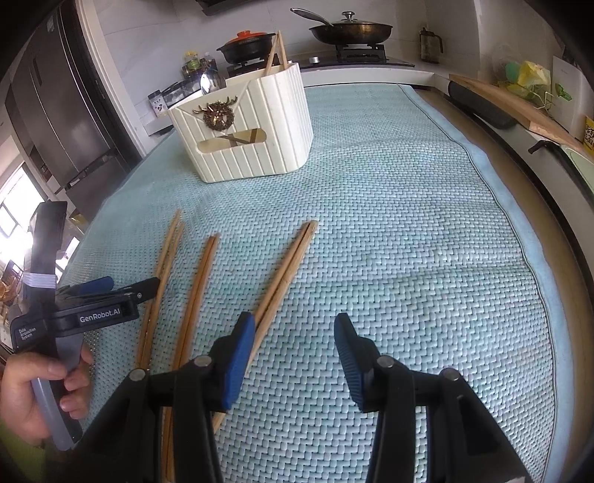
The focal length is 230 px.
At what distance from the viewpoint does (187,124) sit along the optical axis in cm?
21.9

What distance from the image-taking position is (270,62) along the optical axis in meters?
0.238

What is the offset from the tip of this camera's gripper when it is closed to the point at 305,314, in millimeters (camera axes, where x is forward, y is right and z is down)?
(30, 7, 4)

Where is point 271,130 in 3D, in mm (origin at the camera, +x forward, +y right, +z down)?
(219, -24, -137)

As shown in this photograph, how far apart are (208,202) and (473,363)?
1.026 ft

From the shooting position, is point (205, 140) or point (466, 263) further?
point (205, 140)

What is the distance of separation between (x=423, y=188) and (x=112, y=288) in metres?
0.392

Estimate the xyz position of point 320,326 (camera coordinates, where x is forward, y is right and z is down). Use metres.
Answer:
(0.151, 0.018, 0.048)

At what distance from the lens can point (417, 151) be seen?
0.245m

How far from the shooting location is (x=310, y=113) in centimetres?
39.1

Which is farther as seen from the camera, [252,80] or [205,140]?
[205,140]

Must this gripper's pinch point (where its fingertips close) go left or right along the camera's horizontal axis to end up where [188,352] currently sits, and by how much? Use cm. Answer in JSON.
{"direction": "left", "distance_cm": 8.4}

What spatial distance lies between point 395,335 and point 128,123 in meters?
0.981

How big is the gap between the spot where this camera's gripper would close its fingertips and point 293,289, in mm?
46

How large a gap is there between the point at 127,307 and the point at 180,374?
0.112 meters

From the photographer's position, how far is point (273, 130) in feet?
0.722

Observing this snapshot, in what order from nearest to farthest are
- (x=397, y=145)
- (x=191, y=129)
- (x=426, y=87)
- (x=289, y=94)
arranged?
(x=289, y=94) → (x=191, y=129) → (x=397, y=145) → (x=426, y=87)

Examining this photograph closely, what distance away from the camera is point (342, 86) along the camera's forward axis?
1.581 ft

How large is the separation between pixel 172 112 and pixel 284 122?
0.463 ft

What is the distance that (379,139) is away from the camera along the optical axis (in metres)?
0.287

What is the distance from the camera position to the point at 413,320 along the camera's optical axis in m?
0.137

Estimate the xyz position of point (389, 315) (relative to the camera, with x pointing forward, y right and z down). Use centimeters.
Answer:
(14.4, 6.6, 4.0)

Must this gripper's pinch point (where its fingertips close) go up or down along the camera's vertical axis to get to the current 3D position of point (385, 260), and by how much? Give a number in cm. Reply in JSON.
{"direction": "up", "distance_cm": 3.4}

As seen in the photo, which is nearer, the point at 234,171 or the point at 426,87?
the point at 234,171

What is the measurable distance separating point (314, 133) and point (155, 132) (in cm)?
72.7

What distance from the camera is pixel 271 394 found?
12.9 cm

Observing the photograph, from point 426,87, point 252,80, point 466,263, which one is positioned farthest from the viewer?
point 426,87
